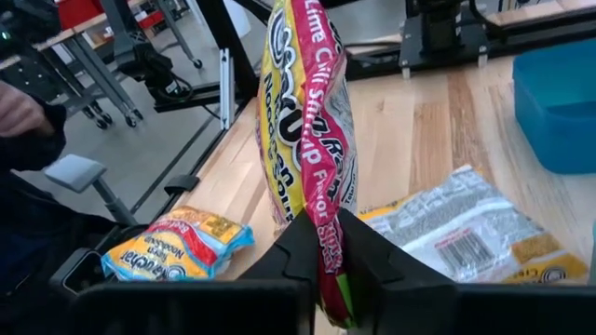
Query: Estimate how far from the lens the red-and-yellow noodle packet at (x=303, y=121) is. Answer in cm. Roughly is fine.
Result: 10 centimeters
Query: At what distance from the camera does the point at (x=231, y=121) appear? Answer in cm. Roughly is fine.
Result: 56 centimeters
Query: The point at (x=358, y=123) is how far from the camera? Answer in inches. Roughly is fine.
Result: 17 inches
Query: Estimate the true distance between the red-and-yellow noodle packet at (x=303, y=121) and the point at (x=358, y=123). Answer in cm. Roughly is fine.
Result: 35 centimeters
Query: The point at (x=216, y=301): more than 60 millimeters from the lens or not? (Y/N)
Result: N
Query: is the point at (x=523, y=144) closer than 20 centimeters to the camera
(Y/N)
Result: N
